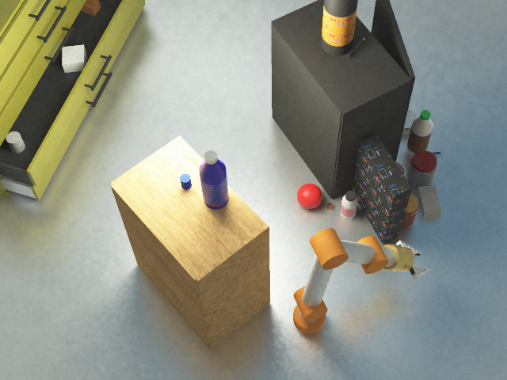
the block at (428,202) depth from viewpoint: 2.5 m
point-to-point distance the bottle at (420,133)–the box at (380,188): 0.3 m
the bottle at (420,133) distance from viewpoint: 2.5 m
